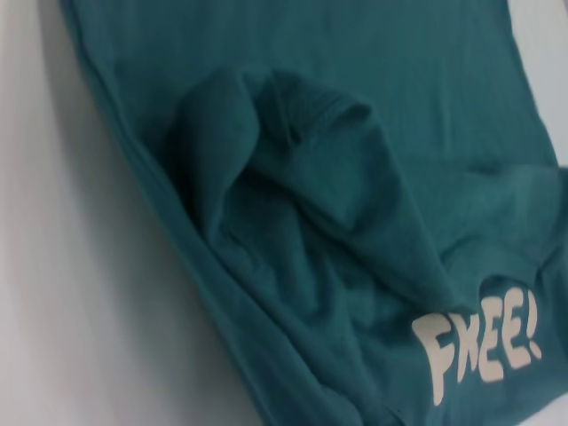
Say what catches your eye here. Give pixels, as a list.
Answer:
- stitched hem (330, 110)

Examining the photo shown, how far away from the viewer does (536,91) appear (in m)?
0.618

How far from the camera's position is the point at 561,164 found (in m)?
0.602

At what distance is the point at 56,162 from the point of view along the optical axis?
0.721ft

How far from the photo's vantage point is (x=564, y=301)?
46.5cm

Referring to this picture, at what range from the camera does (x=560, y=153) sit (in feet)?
2.002
